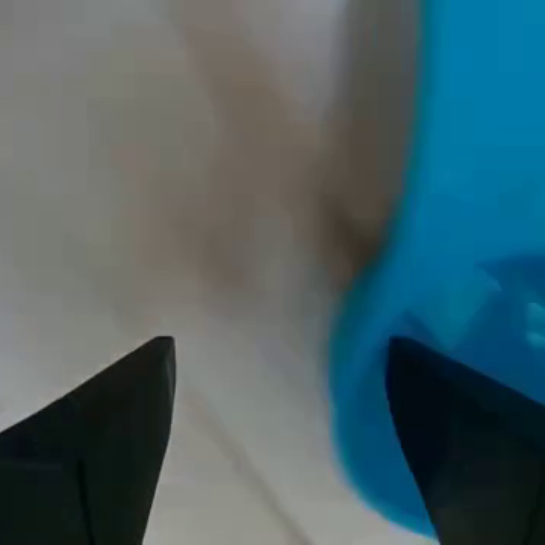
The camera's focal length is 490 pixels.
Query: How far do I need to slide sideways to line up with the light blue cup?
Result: 2.3 in right, more or less.
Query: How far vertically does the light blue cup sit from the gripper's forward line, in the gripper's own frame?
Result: Around 0.4 in up, I think.
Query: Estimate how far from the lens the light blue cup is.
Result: Somewhere near 4.7 in.
